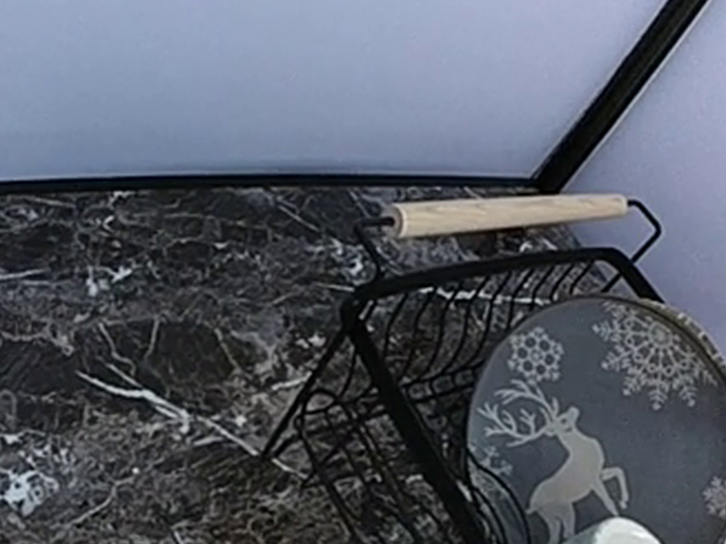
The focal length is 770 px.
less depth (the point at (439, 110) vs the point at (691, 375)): The point at (691, 375).
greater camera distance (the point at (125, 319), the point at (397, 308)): The point at (397, 308).
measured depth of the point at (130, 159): 24.6 inches.
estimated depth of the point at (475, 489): 21.9 inches.
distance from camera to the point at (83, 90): 21.4 inches.
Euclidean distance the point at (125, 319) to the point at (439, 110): 16.7 inches.
